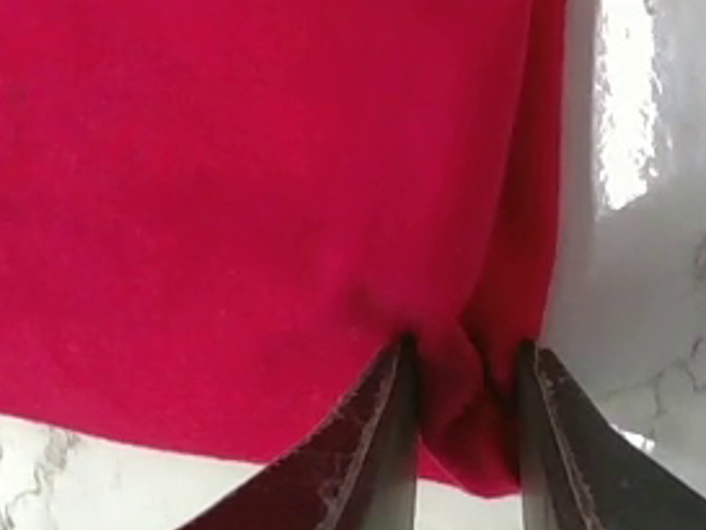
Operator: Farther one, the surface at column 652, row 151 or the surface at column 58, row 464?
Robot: The surface at column 58, row 464.
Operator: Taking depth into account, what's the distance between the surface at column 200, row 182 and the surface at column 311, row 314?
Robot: 1.1in.
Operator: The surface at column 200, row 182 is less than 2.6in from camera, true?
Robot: No.
